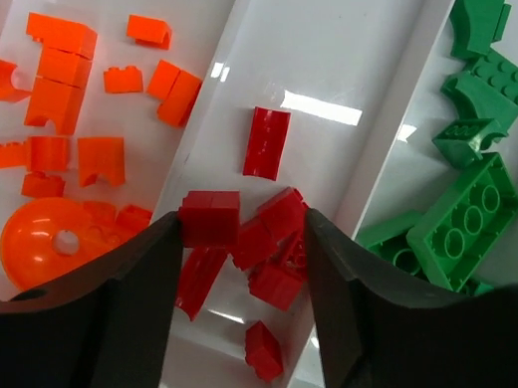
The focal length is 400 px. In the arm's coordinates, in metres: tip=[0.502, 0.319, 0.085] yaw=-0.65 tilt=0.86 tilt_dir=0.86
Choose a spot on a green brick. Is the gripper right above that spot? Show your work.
Green brick: pixel (452, 237)
Where the gripper would land: (243, 218)
Error right in the picture ≈ 0.092 m
Error up in the picture ≈ -0.013 m
Picture right, in the arm's axes = (cos(yaw), sin(yaw)) = (cos(-0.65), sin(-0.65)) = (0.796, -0.605)
Picture up, in the arm's axes = (-sin(yaw), cos(yaw)) = (0.605, 0.796)
Move = error right × picture right + error up × picture up = 0.092 × (0.796, -0.605) + (-0.013) × (0.605, 0.796) = (0.065, -0.066) m
Target = tip + move = (0.502, 0.319) + (0.065, -0.066) = (0.567, 0.253) m
Length of the move = √(0.065² + (-0.066)²) = 0.093 m
Lined up (within 0.02 m)? 0.093 ≥ 0.02, so no
